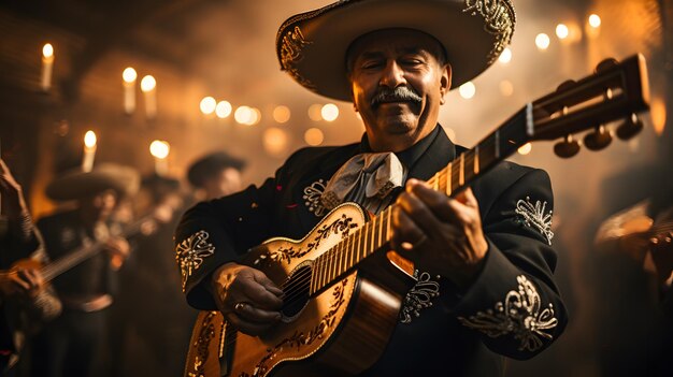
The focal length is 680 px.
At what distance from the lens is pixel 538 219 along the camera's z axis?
1428 millimetres

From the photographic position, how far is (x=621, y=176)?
3041 mm

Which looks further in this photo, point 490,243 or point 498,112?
point 498,112

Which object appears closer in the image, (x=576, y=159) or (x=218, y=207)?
(x=218, y=207)

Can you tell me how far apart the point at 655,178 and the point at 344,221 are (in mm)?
1909

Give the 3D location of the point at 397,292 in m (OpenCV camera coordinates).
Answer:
(0.12, 0.21, 1.34)

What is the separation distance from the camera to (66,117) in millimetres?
3990

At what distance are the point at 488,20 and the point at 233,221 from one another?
2.96ft

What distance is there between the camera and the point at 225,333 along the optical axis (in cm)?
172

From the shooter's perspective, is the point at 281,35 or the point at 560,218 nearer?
the point at 281,35

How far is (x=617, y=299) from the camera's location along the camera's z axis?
2896 millimetres

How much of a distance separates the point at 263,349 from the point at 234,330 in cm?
19

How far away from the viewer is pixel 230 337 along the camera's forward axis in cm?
168

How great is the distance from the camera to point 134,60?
4.34m

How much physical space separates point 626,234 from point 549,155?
0.59m

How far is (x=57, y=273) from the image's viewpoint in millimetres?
3564

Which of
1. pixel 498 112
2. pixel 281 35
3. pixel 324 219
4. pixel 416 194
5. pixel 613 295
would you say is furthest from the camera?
pixel 498 112

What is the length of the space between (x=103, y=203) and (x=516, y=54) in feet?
8.02

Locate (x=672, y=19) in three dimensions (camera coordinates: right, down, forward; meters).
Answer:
(1.41, -0.71, 2.85)

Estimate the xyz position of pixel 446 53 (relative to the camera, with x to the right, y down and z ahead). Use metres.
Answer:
(0.30, -0.37, 1.87)

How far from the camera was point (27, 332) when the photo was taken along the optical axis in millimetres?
3352

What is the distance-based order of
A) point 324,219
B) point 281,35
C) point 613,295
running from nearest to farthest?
1. point 324,219
2. point 281,35
3. point 613,295

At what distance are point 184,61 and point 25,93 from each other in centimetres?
103
